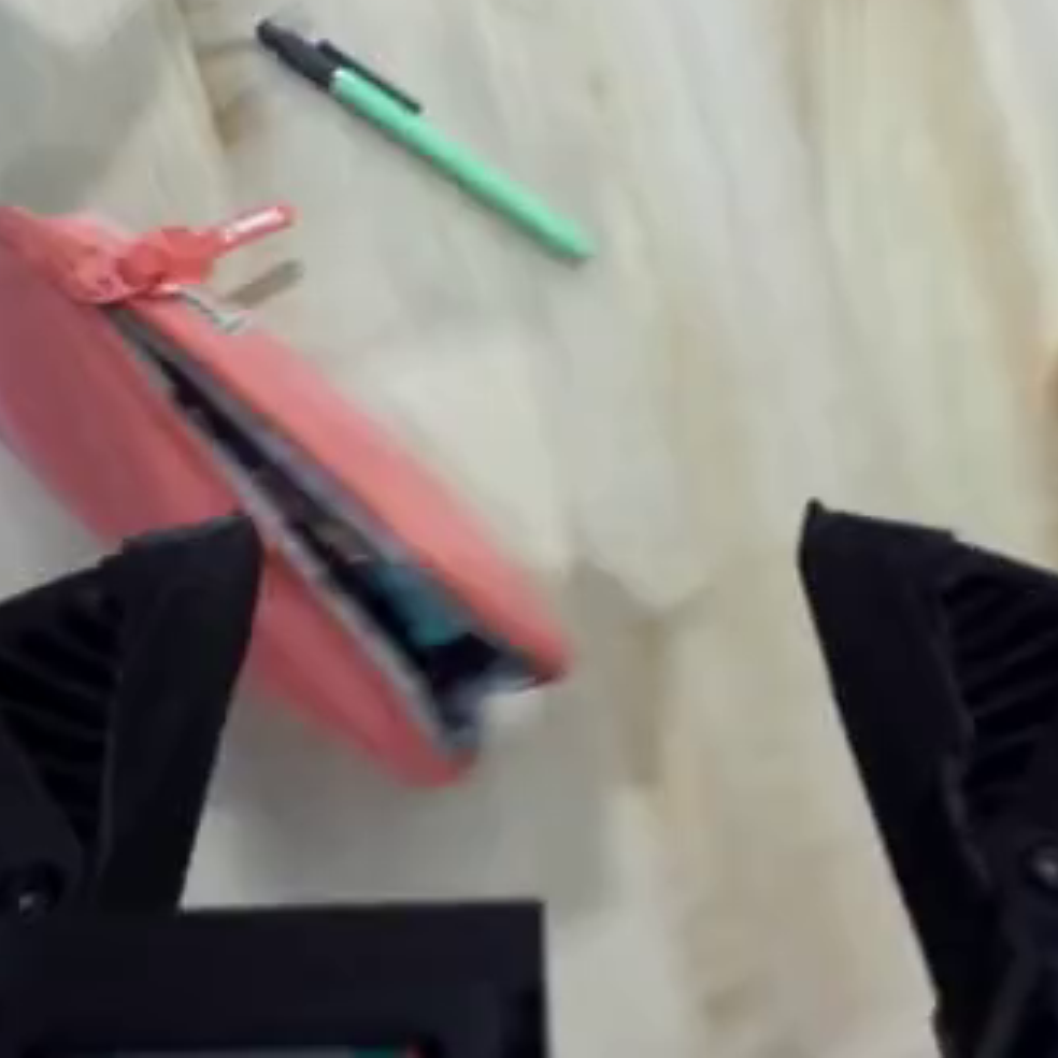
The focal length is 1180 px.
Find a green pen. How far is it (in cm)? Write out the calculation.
Pixel: (311, 59)
Opposite edges: (264, 22), (591, 252)
Span in the image = √((591 − 264)² + (252 − 22)²) = 400 px
Physical span ≈ 14.6 cm
Distance = focal length × physical span ÷ span in the image = 1180 × 14.6 ÷ 400 = 43.1 cm
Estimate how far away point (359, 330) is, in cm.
43.6
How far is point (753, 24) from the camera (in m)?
0.477
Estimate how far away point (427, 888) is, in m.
0.435
